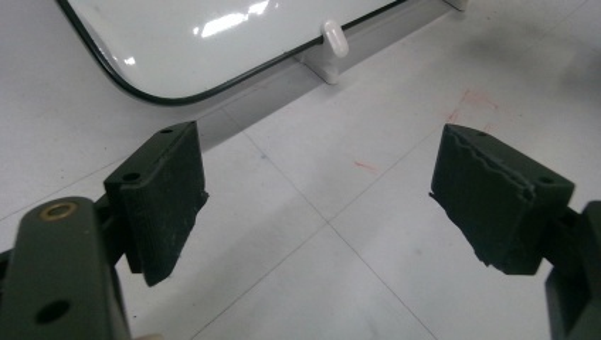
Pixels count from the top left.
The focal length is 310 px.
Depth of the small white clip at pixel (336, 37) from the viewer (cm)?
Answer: 18.1 centimeters.
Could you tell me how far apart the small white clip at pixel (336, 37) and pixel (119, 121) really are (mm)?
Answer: 133 millimeters.
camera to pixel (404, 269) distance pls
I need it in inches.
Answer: 5.8 inches.
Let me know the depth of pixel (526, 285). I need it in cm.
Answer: 15.3 centimeters.
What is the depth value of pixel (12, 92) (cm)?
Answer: 17.0 centimeters.
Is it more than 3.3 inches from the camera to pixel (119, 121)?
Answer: Yes.
